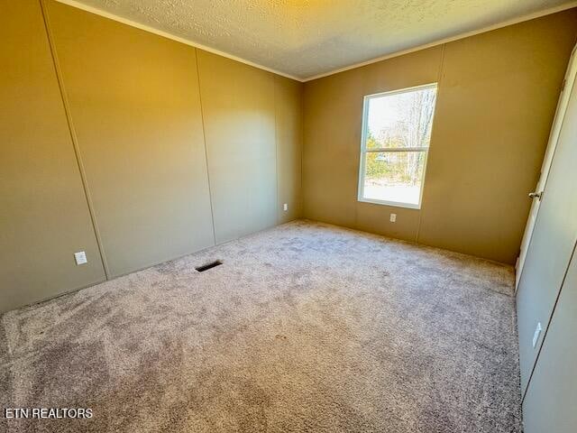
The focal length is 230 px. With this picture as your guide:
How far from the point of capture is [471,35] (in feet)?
8.19

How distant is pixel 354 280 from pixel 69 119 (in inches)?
118

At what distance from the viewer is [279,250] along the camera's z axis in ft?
10.3

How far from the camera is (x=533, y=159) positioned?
2.36 meters

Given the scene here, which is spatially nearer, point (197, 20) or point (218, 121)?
point (197, 20)

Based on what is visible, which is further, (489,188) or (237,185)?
(237,185)

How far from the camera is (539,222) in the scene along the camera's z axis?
1.79 m

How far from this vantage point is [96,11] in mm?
2023

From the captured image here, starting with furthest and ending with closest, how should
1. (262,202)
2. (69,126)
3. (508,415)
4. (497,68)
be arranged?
1. (262,202)
2. (497,68)
3. (69,126)
4. (508,415)

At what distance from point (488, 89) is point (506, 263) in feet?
6.31

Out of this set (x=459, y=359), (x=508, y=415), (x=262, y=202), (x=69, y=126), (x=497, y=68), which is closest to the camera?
(x=508, y=415)

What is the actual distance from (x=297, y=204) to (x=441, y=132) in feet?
8.17

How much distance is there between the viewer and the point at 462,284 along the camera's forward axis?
2.29 m

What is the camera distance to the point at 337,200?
4.04 metres

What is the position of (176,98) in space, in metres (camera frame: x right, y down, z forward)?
(-1.25, -1.31, 2.62)

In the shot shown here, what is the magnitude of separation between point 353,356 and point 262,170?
2.87 m

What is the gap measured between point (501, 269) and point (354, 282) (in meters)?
1.67

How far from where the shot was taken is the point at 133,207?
2.50 metres

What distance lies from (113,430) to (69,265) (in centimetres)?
172

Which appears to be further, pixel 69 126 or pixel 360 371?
pixel 69 126

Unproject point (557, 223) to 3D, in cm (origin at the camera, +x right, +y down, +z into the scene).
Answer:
(152, 4, 132)

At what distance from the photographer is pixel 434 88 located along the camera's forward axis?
286 cm

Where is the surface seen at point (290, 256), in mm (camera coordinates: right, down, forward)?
(28, 502, 2941)
